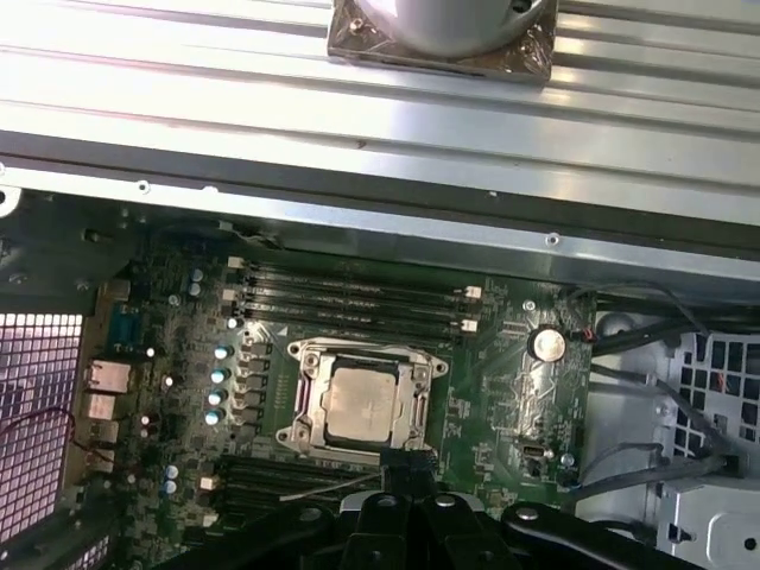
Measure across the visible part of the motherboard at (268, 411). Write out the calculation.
True size ≈ 30.3 cm
Endpoints: (91, 396), (582, 439)
Apparent size = √((582 - 91)² + (439 - 396)²) = 493 px
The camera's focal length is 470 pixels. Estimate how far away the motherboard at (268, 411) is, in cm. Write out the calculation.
Distance = focal length · true size / apparent size = 470 · 30.3 / 493 = 28.9 cm
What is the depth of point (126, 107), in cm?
33.3
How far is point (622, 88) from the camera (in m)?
0.341
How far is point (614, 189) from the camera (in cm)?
33.5
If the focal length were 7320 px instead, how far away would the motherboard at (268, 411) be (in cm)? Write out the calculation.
Distance = focal length · true size / apparent size = 7320 · 30.3 / 493 = 449.9 cm
